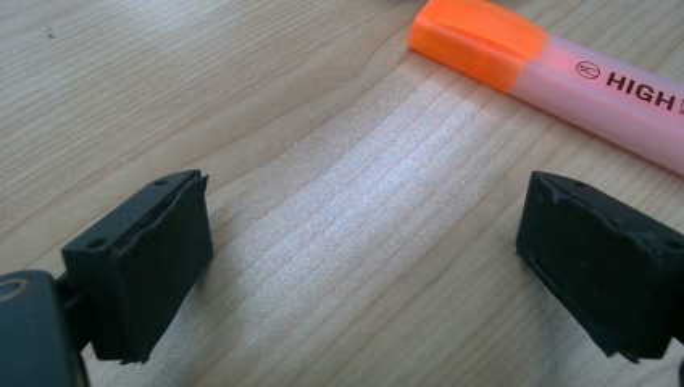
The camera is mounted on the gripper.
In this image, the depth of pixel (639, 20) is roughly 5 in.
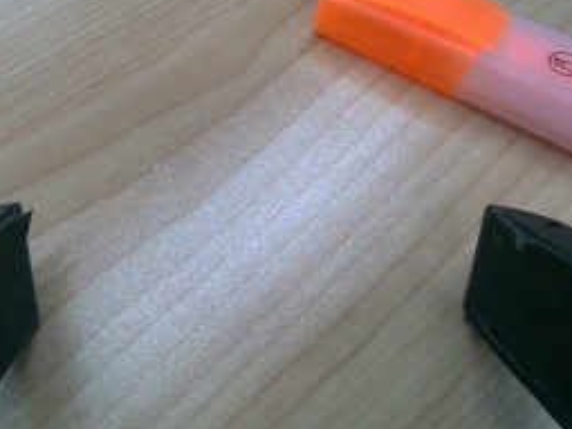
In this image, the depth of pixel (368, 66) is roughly 5 in.
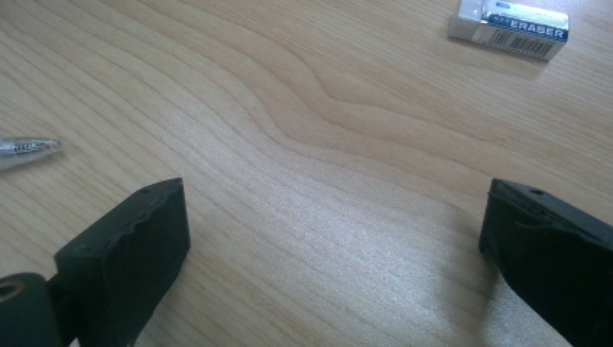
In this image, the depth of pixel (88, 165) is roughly 4 in.
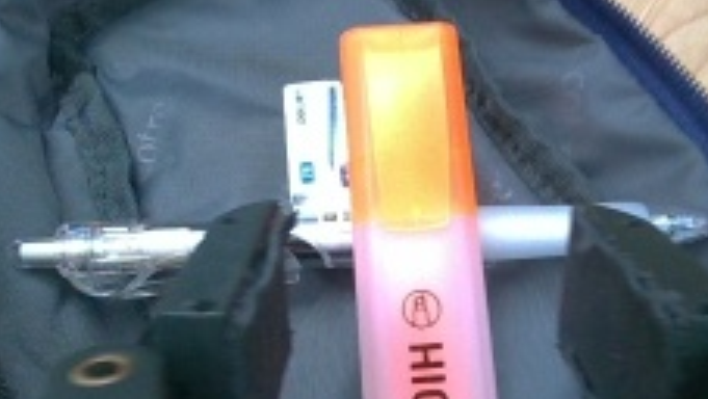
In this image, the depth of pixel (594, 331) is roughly 4 in.
